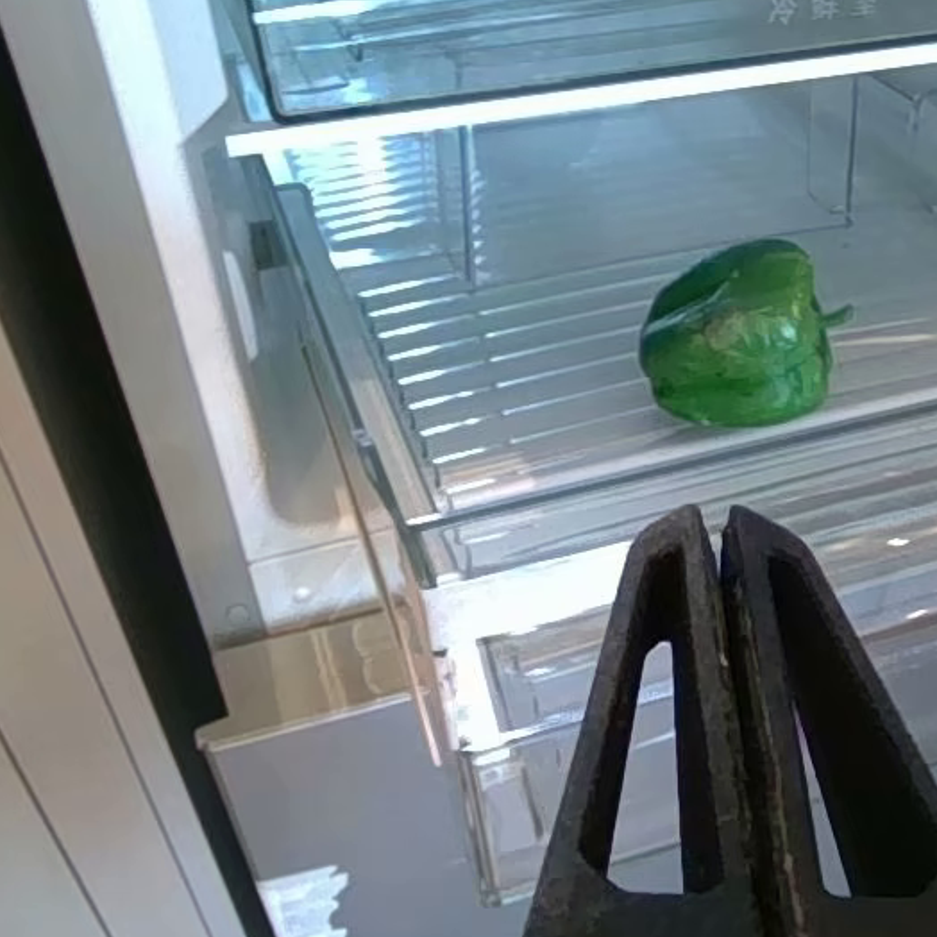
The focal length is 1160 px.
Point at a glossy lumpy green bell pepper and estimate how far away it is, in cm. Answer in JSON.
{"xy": [739, 337], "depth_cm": 50.1}
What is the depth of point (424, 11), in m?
0.437
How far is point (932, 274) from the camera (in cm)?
60.5
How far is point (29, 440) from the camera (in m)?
0.451
